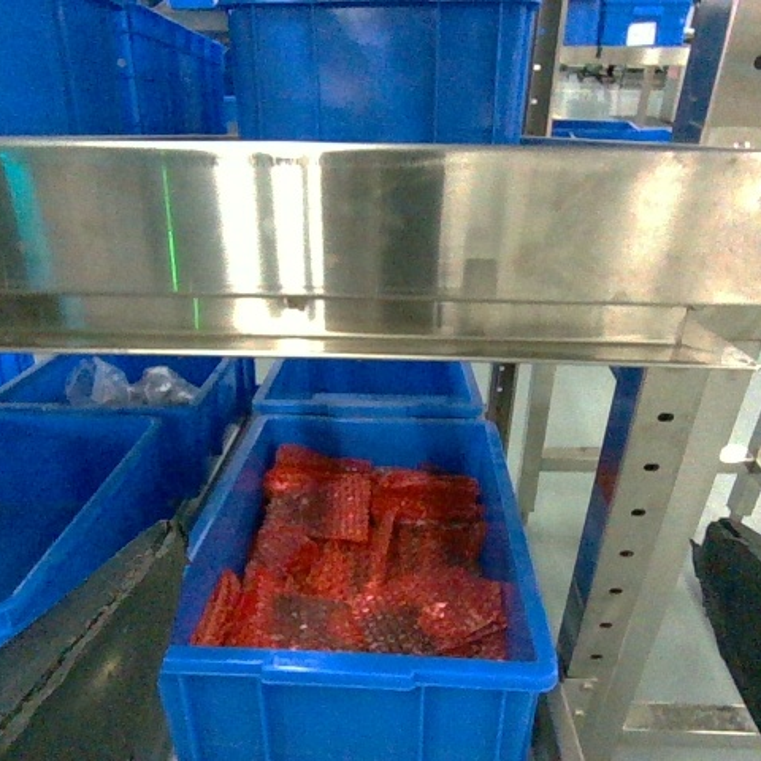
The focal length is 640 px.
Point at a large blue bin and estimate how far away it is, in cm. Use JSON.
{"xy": [328, 70], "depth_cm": 70.9}
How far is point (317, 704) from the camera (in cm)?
52.9
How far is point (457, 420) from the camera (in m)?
0.93
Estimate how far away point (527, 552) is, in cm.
63.7
